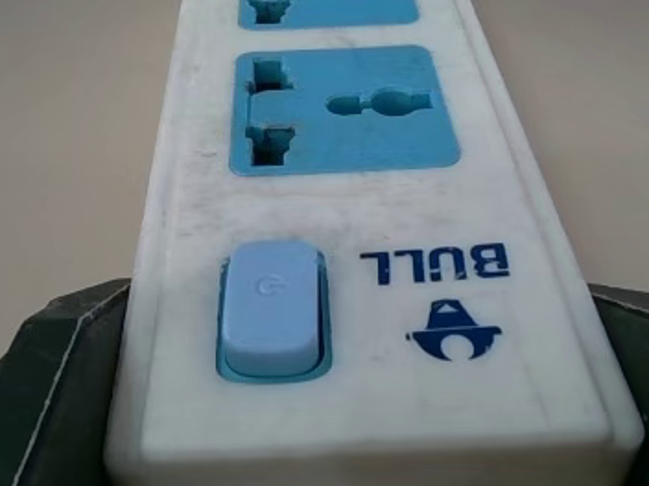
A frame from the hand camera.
Q1. To grasp the blue switch, what opening width is needed? A rough figure will do.
A1. 0.01m

Q2. i need the depth for the blue switch
Options: 0.08m | 0.12m
A2. 0.08m

